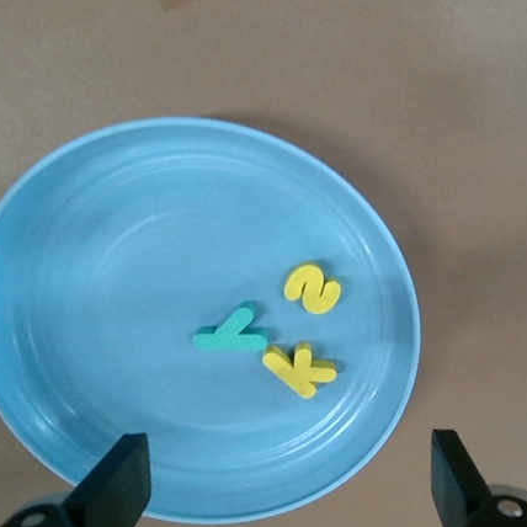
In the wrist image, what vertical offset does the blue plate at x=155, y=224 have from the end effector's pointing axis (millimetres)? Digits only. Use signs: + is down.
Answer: -74
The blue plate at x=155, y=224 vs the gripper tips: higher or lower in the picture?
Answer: higher
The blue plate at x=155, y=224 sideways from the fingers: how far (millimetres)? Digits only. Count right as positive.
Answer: -65
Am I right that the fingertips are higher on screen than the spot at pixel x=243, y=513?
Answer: yes
